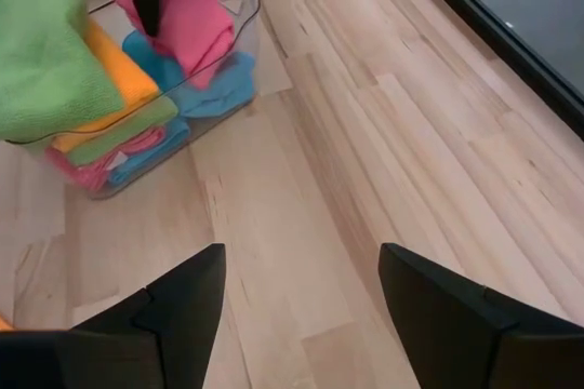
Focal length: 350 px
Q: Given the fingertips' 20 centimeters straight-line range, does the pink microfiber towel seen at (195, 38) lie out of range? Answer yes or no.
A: Yes.
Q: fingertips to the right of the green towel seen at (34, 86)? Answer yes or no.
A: Yes.
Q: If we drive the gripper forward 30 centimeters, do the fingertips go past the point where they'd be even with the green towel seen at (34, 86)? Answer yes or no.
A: Yes.
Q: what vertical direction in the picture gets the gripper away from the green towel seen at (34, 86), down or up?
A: down
